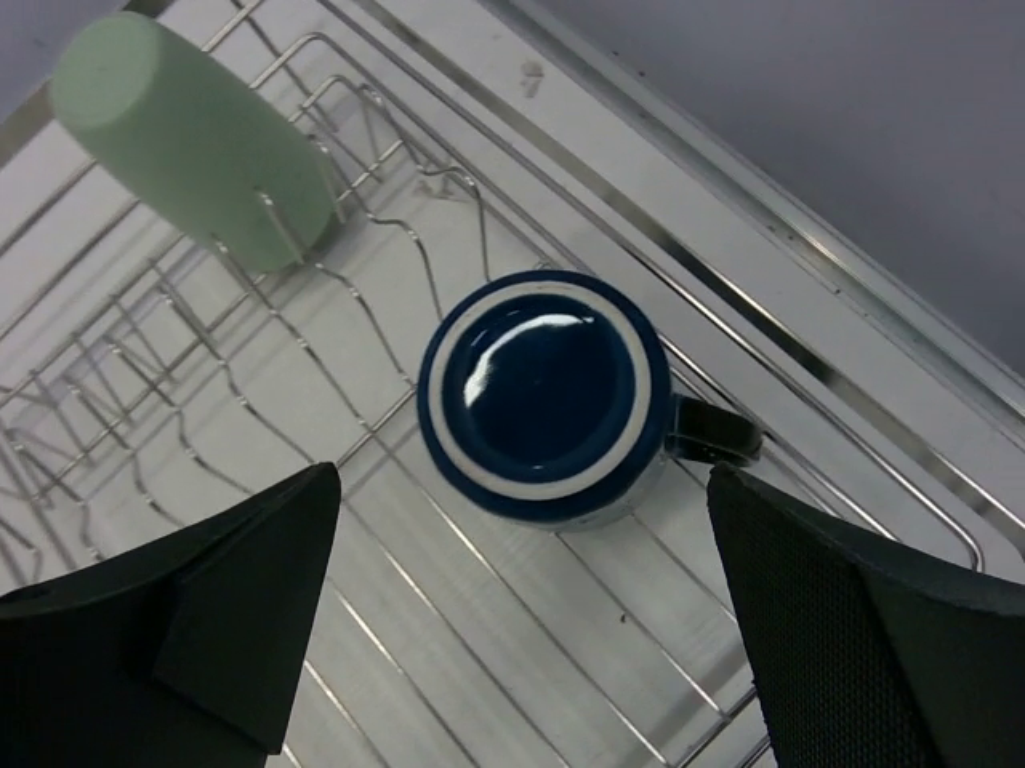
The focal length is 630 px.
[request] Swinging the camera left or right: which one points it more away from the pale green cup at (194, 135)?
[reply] Right.
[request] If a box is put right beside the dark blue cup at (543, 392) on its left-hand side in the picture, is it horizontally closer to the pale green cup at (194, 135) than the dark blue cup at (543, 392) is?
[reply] Yes.
